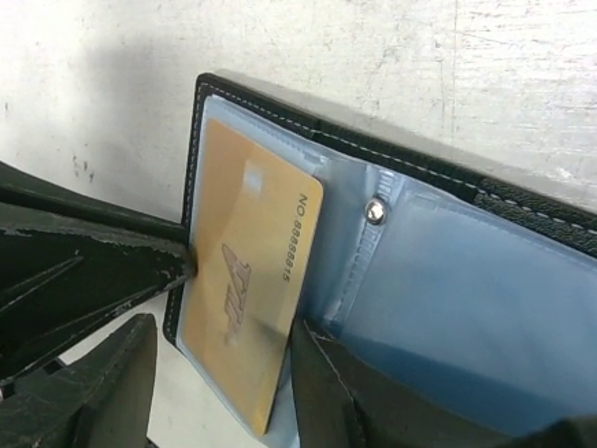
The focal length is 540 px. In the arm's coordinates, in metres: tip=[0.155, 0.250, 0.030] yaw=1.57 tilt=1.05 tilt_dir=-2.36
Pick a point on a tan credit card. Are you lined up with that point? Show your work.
Tan credit card: pixel (258, 213)
Spot straight below the gripper: (259, 318)
Gap right in the picture ≈ -0.001 m
Gap up in the picture ≈ 0.030 m
Picture right, in the arm's axes = (cos(yaw), sin(yaw)) = (cos(1.57), sin(1.57)) = (0.001, 1.000)
Picture up, in the arm's axes = (-sin(yaw), cos(yaw)) = (-1.000, 0.001)
Move = gap right * picture right + gap up * picture up = -0.001 * (0.001, 1.000) + 0.030 * (-1.000, 0.001) = (-0.030, -0.001) m
Target = tip + move = (0.155, 0.250) + (-0.030, -0.001) = (0.125, 0.249) m
Length of the move = sqrt((-0.030)^2 + (-0.001)^2) = 0.030 m
Lined up (within 0.02 m)? 0.030 >= 0.02, so no
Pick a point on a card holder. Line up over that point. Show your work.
Card holder: pixel (523, 333)
Spot straight below the gripper: (259, 318)
Gap right in the picture ≈ 0.071 m
Gap up in the picture ≈ 0.014 m (measured parallel to the ground, though from here the point appears below the landing spot)
Picture right, in the arm's axes = (cos(yaw), sin(yaw)) = (cos(1.57), sin(1.57)) = (0.001, 1.000)
Picture up, in the arm's axes = (-sin(yaw), cos(yaw)) = (-1.000, 0.001)
Move = gap right * picture right + gap up * picture up = 0.071 * (0.001, 1.000) + 0.014 * (-1.000, 0.001) = (-0.014, 0.071) m
Target = tip + move = (0.155, 0.250) + (-0.014, 0.071) = (0.141, 0.321) m
Length of the move = sqrt((-0.014)^2 + 0.071^2) = 0.072 m
Lined up before the move (within 0.02 m)? 0.072 >= 0.02, so no
